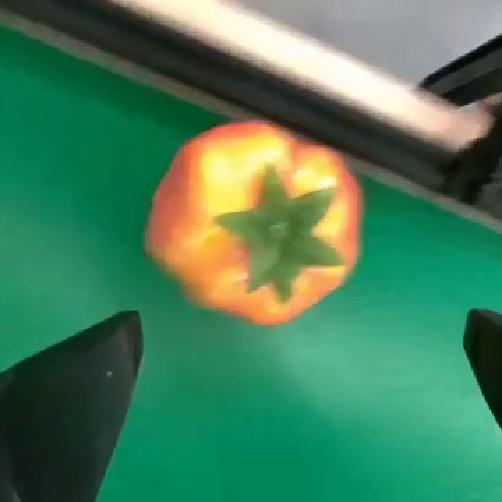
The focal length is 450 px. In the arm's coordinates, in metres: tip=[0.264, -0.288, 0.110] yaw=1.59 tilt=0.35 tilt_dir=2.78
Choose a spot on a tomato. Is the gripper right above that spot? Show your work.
Tomato: at (258, 226)
Going straight down, the gripper lands at: (278, 297)
Offset right in the image: about -0.009 m
Offset up in the image: about 0.025 m
Image right, in the arm's axes = (cos(yaw), sin(yaw)) = (cos(1.59), sin(1.59)) = (-0.019, 1.000)
Image up, in the arm's axes = (-sin(yaw), cos(yaw)) = (-1.000, -0.019)
Move = offset right * image right + offset up * image up = -0.009 * (-0.019, 1.000) + 0.025 * (-1.000, -0.019) = (-0.025, -0.009) m
Goal = tip + move = (0.264, -0.288) + (-0.025, -0.009) = (0.239, -0.297) m
Distance to move = sqrt((-0.025)^2 + (-0.009)^2) = 0.027 m
Lined up (within 0.02 m)? 0.027 >= 0.02, so no
